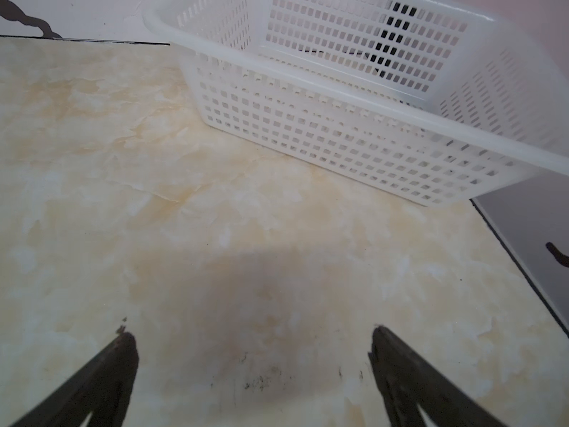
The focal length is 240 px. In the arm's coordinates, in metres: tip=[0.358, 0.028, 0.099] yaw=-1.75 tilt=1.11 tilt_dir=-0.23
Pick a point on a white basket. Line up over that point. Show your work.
White basket: at (329, 123)
Where the gripper would land: (244, 372)
Offset right in the image: about 0.061 m
Offset up in the image: about 0.163 m
Image right, in the arm's axes = (cos(yaw), sin(yaw)) = (cos(-1.75), sin(-1.75)) = (-0.178, -0.984)
Image up, in the arm's axes = (-sin(yaw), cos(yaw)) = (0.984, -0.178)
Move = offset right * image right + offset up * image up = 0.061 * (-0.178, -0.984) + 0.163 * (0.984, -0.178) = (0.150, -0.089) m
Goal = tip + move = (0.358, 0.028) + (0.150, -0.089) = (0.508, -0.061) m
Length of the move = sqrt(0.150^2 + (-0.089)^2) = 0.174 m
Lined up already (within 0.02 m)? 0.174 >= 0.02, so no
